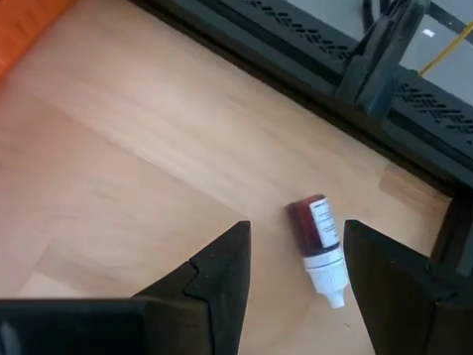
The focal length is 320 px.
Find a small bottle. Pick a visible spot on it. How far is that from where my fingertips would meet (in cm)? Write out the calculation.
Where the fingertips would meet: pixel (296, 232), depth ~ 10.9 cm
Small bottle: pixel (313, 222), depth ~ 13.6 cm
Ahead = object depth - fingertip depth = 13.6 - 10.9 = 2.7 cm
Right of the fingertips ~ 1.0 cm
Down from the fingertips ~ 0.0 cm
Total distance = sqrt(ahead**2 + right**2 + down**2) = sqrt(2.7**2 + 1.0**2 + 0.0**2) = 2.9 cm
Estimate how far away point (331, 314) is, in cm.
14.2
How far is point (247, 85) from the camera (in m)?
0.156
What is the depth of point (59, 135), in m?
0.136
